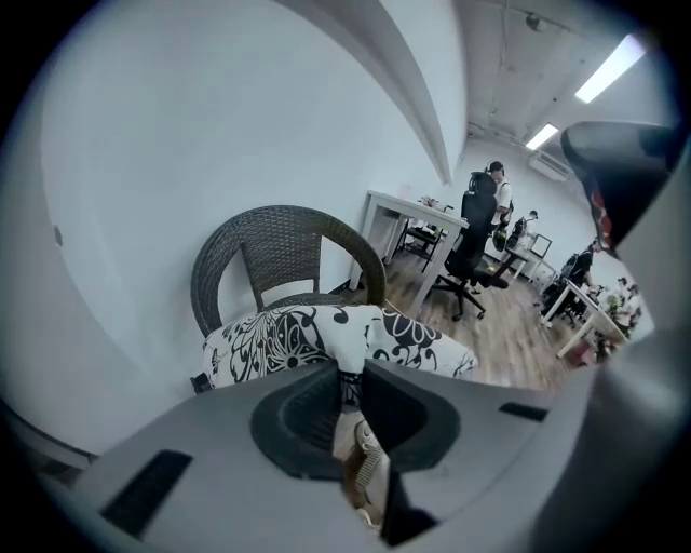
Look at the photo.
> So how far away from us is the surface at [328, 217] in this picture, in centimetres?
About 57.1 cm.
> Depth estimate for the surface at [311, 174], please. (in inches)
About 22.1 in.
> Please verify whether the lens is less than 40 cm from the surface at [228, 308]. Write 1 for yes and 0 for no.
0
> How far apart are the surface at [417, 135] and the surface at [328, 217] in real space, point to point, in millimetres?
About 1364 mm.
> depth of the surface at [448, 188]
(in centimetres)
About 355.3 cm.
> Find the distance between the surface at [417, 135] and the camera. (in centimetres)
About 111.3 cm.
